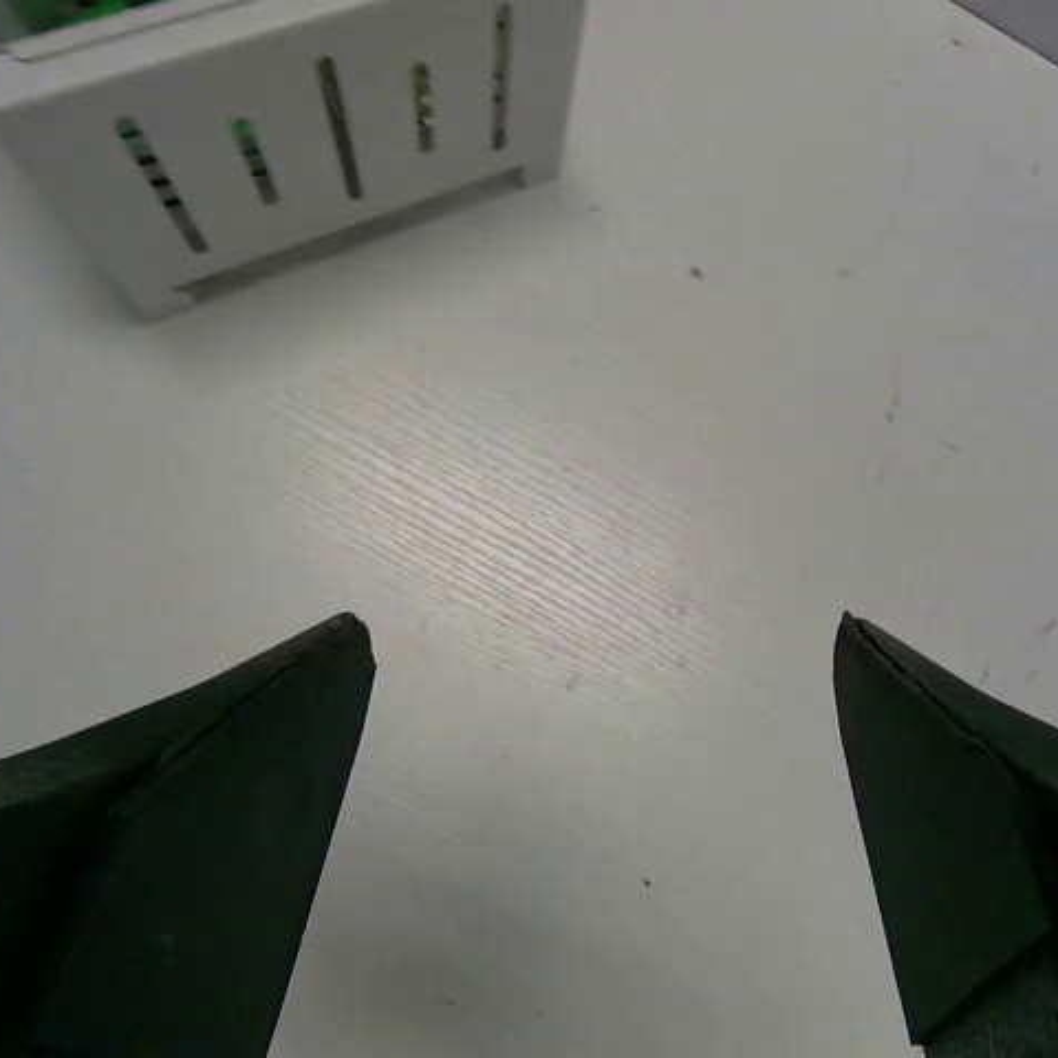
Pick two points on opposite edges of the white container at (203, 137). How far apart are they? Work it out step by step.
Actual size ≈ 20.5 cm
Edge pixels: (16, 157), (558, 157)
Apparent size = 558 - 16 = 542 px
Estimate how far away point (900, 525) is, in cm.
39.9
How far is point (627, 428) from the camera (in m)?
0.383
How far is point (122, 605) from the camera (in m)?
0.333
